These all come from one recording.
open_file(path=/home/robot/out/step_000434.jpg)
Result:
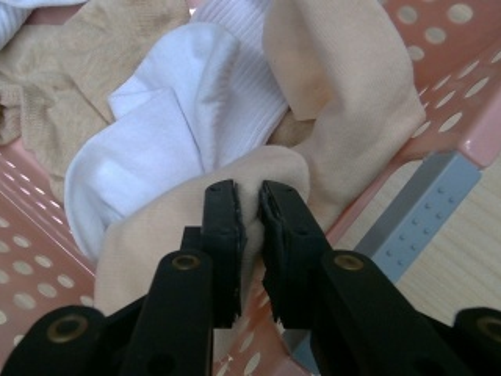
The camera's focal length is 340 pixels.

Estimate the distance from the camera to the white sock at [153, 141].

About 157 mm.

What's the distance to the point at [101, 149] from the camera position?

About 157 mm.

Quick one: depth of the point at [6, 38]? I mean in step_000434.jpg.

About 170 mm.

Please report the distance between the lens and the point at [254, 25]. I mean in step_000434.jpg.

About 177 mm.

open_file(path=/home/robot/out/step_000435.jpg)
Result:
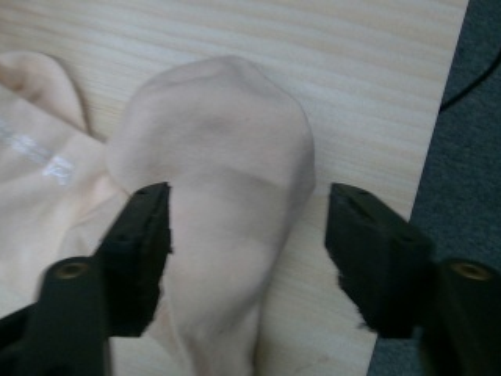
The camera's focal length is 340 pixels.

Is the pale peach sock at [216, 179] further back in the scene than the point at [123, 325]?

Yes.

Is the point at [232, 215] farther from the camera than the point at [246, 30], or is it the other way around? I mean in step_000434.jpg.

The point at [246, 30].

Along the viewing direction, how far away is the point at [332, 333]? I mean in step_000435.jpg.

About 161 mm.

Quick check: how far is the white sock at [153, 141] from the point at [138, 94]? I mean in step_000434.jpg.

About 23 mm.

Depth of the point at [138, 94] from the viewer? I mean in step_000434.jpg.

About 155 mm.

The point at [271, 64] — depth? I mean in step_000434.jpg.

About 165 mm.

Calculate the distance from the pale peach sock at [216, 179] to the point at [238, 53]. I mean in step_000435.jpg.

About 65 mm.

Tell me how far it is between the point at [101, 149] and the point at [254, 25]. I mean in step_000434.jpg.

About 101 mm.

